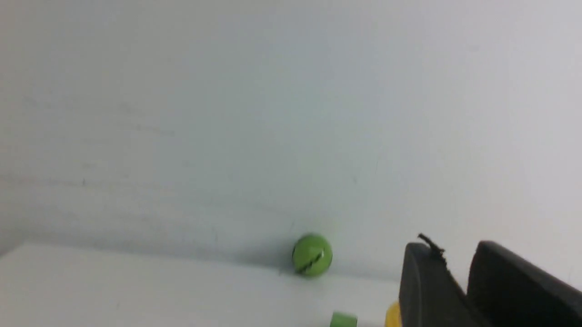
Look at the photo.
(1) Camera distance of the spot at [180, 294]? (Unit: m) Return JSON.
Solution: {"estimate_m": 0.643}
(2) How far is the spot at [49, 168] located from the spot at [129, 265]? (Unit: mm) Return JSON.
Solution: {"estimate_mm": 226}
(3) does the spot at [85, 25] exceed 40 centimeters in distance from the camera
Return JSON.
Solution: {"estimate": true}
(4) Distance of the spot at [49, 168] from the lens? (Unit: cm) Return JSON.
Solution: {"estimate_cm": 73.5}
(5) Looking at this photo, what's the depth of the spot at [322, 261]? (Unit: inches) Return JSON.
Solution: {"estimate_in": 29.1}
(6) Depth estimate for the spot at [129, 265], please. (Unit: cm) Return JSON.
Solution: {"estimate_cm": 71.9}
